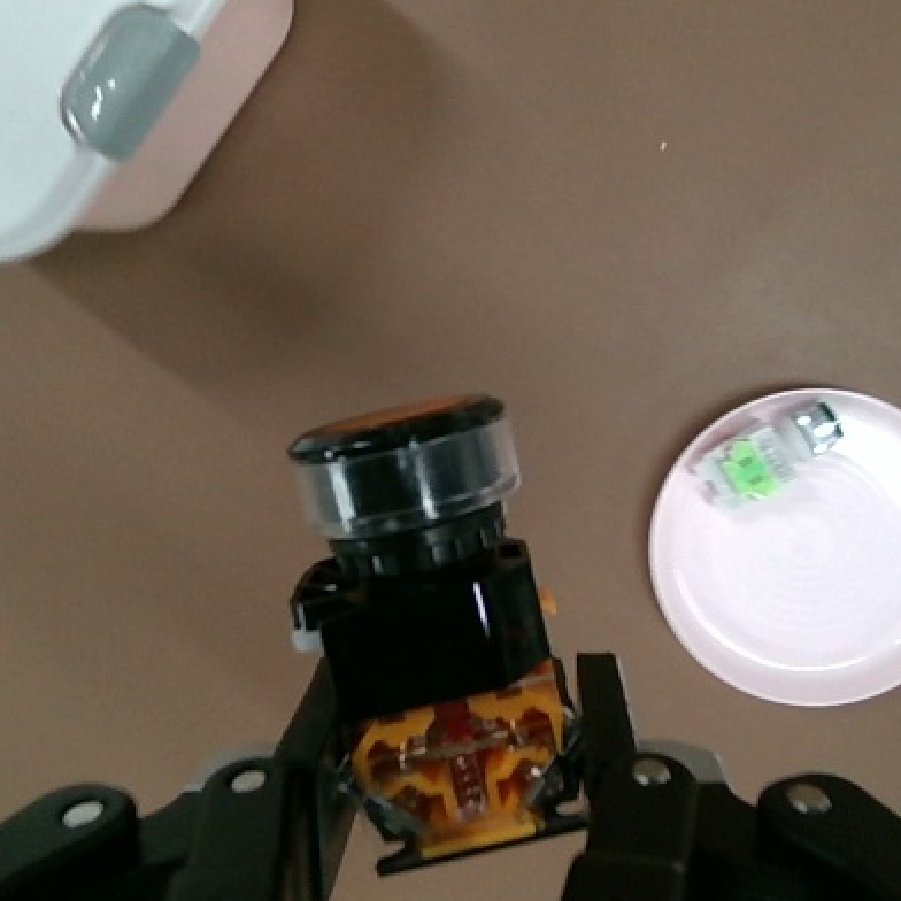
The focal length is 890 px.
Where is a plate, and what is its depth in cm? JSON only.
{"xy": [821, 591], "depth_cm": 52.1}
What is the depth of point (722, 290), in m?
0.518
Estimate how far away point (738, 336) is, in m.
0.519
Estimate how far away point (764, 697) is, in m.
0.519
